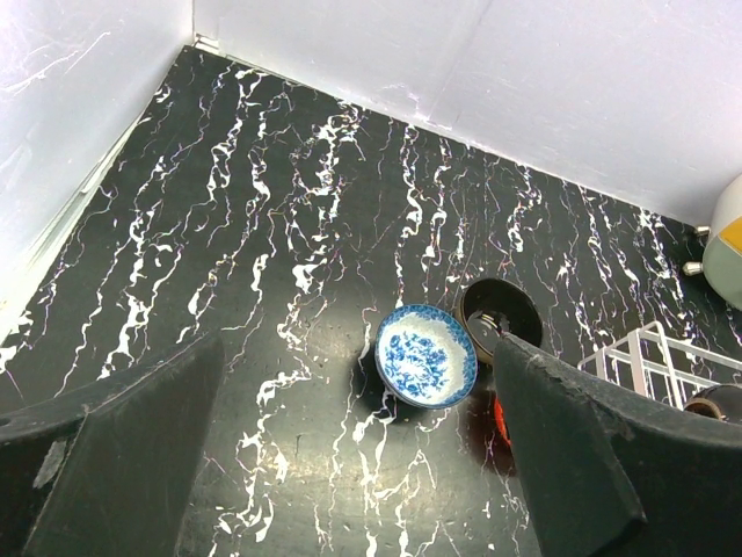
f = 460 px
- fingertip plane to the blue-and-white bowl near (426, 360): 19.2 centimetres
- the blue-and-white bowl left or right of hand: Right
